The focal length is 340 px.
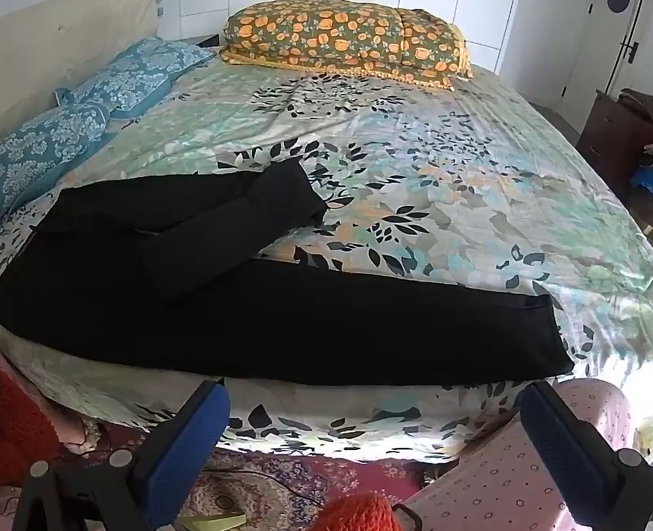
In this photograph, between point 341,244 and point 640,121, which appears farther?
point 640,121

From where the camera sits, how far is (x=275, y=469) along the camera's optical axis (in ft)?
2.14

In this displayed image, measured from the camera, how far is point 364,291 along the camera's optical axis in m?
0.43

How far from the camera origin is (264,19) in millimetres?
1020

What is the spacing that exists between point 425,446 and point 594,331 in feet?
0.97

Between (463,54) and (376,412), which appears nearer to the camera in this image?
(376,412)

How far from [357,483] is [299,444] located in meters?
0.37

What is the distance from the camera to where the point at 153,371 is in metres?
0.35

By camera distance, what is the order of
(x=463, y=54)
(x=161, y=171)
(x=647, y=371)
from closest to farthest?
(x=647, y=371), (x=161, y=171), (x=463, y=54)

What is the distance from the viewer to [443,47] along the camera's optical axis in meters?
0.98

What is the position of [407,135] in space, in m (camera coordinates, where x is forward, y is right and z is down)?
(0.779, 0.189, -0.318)

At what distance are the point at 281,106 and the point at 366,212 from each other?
0.55 metres

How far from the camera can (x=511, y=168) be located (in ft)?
2.29

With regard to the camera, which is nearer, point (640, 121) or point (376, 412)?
point (376, 412)

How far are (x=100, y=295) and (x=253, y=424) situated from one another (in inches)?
11.28

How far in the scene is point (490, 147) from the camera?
0.77 m

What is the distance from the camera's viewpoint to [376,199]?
59.4 cm

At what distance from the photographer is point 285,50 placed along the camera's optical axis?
3.587 ft

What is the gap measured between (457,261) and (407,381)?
21.7 cm

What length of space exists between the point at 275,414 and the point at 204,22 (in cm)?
265.9

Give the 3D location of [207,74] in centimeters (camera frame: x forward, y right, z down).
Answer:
(120.0, -51.3, -78.1)

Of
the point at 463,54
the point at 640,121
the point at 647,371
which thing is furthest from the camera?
the point at 640,121

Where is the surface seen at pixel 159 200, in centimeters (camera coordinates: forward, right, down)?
(57.7, -31.2, -12.2)
